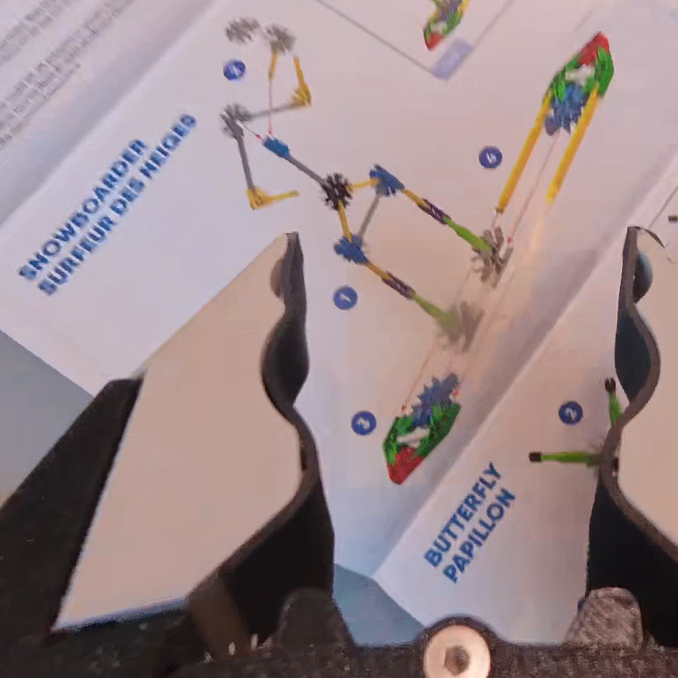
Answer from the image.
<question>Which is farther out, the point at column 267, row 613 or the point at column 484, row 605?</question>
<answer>the point at column 484, row 605</answer>
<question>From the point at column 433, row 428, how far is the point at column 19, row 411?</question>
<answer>about 0.126 metres</answer>
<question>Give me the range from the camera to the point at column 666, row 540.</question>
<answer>about 0.061 metres</answer>
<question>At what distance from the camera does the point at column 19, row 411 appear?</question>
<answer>about 0.205 metres</answer>
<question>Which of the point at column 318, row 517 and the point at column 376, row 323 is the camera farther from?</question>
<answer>the point at column 376, row 323</answer>
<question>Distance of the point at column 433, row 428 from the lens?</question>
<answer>about 0.171 metres</answer>
